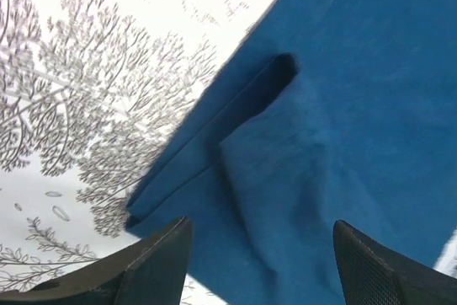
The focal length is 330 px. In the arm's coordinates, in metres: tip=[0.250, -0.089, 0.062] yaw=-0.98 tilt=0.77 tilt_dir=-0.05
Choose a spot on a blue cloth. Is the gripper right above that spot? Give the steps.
Blue cloth: pixel (395, 115)
Spot straight below the gripper: (224, 201)
Error right in the picture ≈ 0.128 m
Error up in the picture ≈ 0.043 m
Picture right, in the arm's axes = (cos(yaw), sin(yaw)) = (cos(-0.98), sin(-0.98)) = (0.557, -0.830)
Picture up, in the arm's axes = (-sin(yaw), cos(yaw)) = (0.830, 0.557)
Move = error right × picture right + error up × picture up = 0.128 × (0.557, -0.830) + 0.043 × (0.830, 0.557) = (0.107, -0.082) m
Goal = tip + move = (0.250, -0.089) + (0.107, -0.082) = (0.357, -0.171) m
Length of the move = √(0.107² + (-0.082)²) = 0.135 m
Lined up (within 0.02 m)? 0.135 ≥ 0.02, so no
